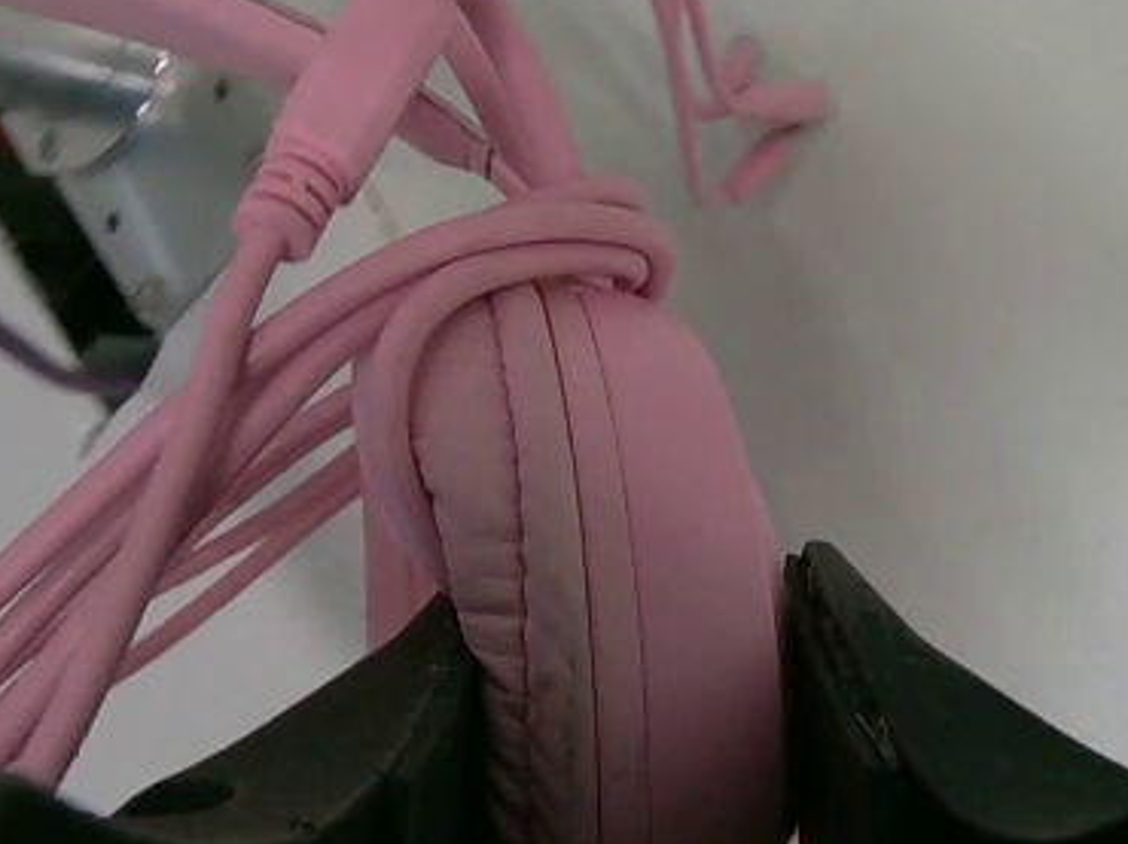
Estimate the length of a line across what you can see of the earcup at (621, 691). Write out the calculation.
Actual size ~ 2.6 cm
Endpoints: (488, 711), (777, 669)
Apparent size = sqrt((777 - 488)**2 + (711 - 669)**2) = 292 px
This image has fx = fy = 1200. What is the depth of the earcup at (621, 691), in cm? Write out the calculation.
Depth = focal length * actual size / apparent size = 1200 * 2.6 / 292 = 10.7 cm
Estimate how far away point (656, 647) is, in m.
0.105
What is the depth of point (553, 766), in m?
0.101
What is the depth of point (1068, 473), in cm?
26.5
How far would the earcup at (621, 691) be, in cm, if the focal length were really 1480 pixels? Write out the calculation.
Depth = focal length * actual size / apparent size = 1480 * 2.6 / 292 = 13.2 cm
